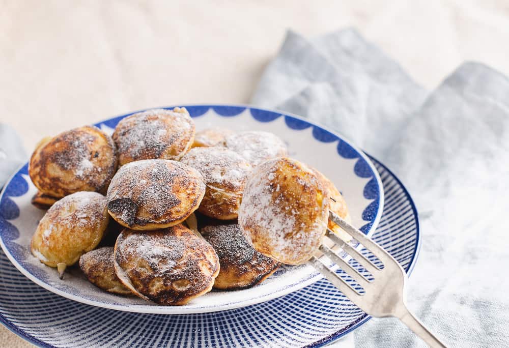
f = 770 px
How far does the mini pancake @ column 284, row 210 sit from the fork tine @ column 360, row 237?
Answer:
The distance is about 36 mm.
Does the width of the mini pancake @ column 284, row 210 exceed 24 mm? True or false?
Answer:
true
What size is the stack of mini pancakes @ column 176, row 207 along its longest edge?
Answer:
Around 159 mm long.
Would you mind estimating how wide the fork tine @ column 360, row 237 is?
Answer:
It measures about 4 mm.
